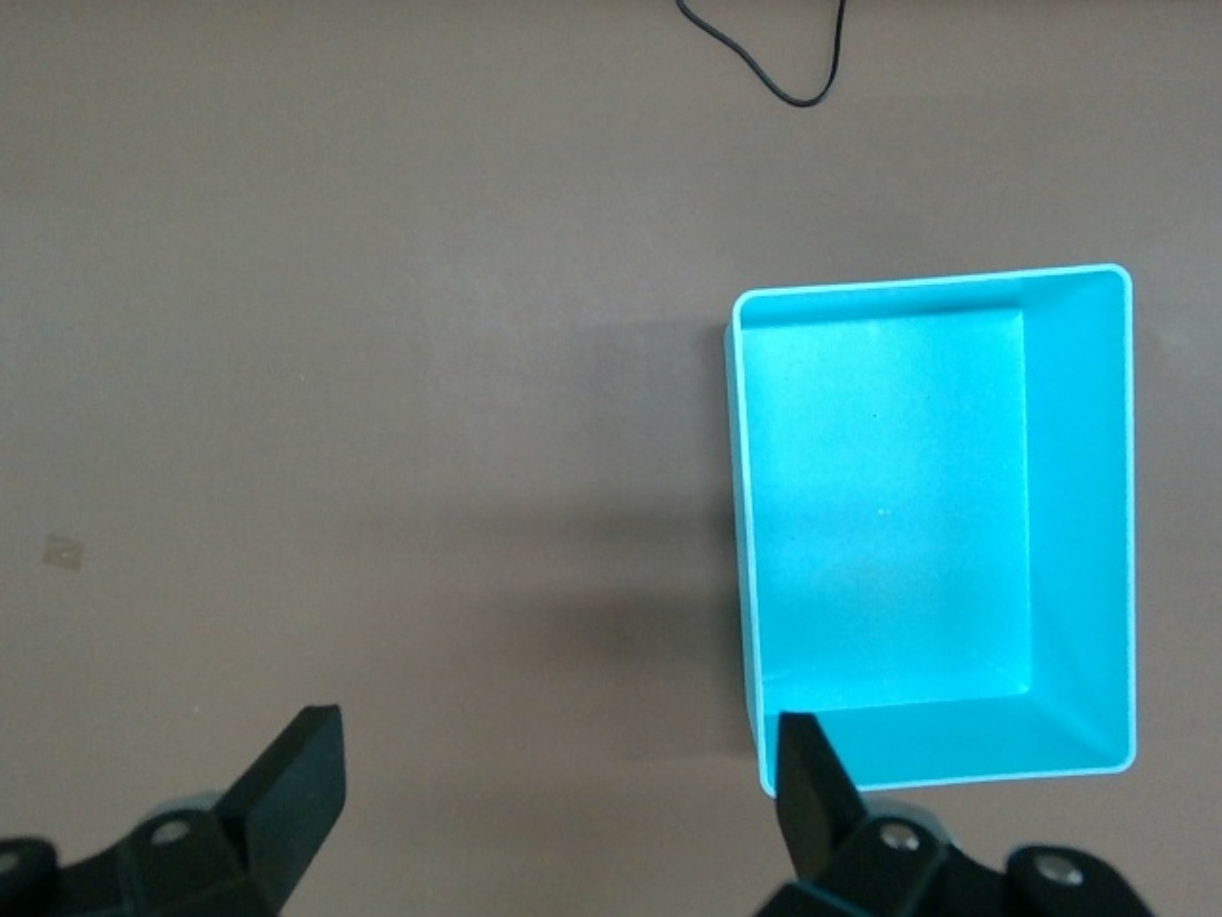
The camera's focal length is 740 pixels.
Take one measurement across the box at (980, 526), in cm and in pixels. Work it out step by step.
Real span ≈ 24.5 cm
Endpoints: (737, 541), (1133, 518)
Span in the image = √((1133 − 737)² + (541 − 518)²) = 397 px
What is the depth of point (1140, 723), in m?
0.567
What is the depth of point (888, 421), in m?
0.544
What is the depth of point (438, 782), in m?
0.569
